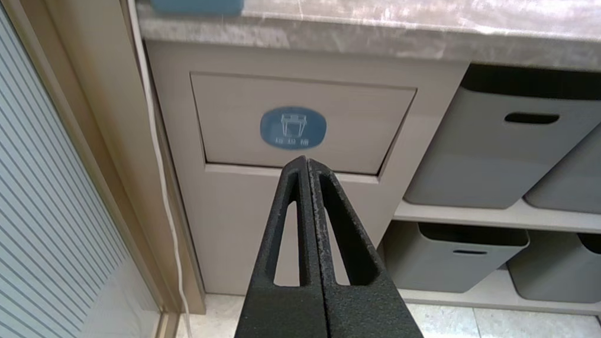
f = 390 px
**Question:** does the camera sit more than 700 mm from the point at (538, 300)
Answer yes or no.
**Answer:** yes

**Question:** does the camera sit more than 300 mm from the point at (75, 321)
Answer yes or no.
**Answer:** yes

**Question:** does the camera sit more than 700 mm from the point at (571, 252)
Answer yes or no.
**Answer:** yes

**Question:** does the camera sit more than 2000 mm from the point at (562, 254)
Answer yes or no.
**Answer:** no

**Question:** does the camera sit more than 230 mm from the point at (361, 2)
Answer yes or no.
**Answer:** yes

